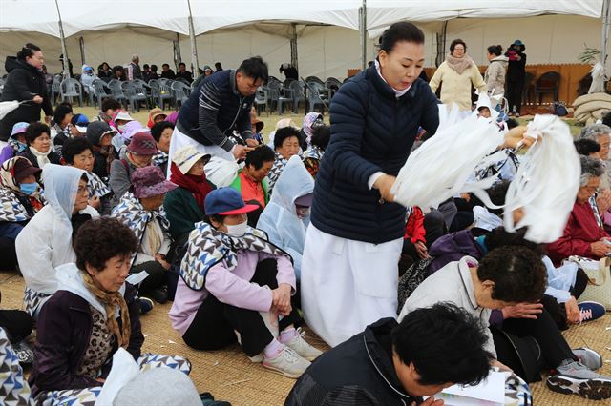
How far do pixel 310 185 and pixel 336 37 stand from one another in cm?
1468

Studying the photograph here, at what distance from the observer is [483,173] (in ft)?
16.4

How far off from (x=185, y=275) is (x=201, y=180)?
128 centimetres

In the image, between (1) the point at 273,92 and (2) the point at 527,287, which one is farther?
(1) the point at 273,92

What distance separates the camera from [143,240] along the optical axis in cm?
403

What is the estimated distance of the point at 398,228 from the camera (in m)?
3.09

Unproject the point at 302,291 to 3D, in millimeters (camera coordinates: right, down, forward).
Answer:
(-20, 528, 3443)

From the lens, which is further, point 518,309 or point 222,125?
point 222,125

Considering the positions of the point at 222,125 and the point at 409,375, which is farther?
the point at 222,125

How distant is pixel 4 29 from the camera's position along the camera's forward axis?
1680 cm

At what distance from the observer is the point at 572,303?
3543 millimetres

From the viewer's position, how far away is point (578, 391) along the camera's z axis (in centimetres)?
290

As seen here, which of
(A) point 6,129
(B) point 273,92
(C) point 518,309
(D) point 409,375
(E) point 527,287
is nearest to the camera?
(D) point 409,375

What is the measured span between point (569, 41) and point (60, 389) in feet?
50.1

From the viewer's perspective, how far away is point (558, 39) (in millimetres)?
14703

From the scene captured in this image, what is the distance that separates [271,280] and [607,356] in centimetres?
198

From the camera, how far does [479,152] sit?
2.01m

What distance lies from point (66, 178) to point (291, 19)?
11.8 metres

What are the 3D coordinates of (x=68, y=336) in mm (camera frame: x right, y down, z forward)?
(-966, 546, 2346)

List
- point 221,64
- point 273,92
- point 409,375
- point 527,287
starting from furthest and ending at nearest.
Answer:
point 221,64 > point 273,92 > point 527,287 > point 409,375

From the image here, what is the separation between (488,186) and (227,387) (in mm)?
1736

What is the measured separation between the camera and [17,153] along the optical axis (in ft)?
17.6

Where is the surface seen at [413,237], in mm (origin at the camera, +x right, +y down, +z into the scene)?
(748, 241, 3977)
